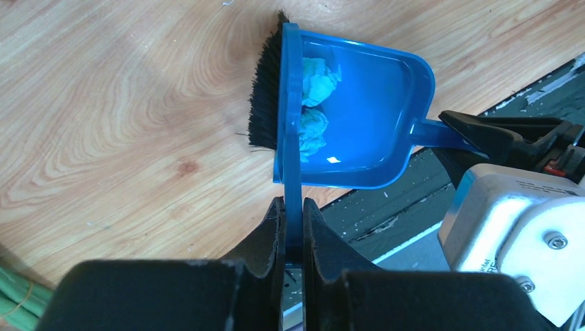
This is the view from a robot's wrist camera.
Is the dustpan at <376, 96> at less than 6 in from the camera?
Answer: No
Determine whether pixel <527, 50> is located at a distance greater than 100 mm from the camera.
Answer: Yes
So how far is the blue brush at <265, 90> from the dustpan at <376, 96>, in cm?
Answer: 8.8 cm
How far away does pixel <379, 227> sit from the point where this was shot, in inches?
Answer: 13.4 in
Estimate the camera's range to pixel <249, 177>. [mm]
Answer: 264 mm
